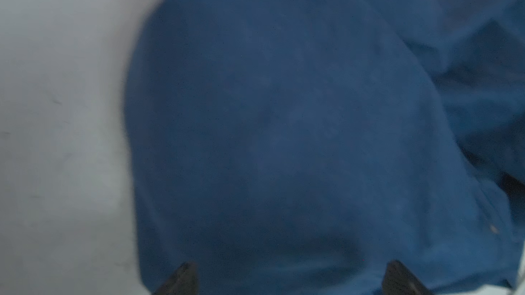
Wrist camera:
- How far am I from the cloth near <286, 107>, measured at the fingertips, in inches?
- My estimate: 2.4 in.
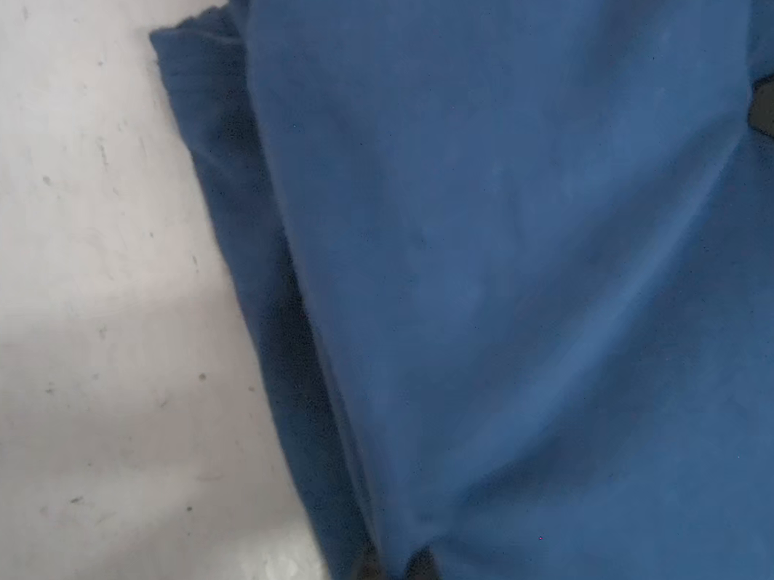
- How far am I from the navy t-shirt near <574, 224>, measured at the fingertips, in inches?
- My estimate: 3.3 in.
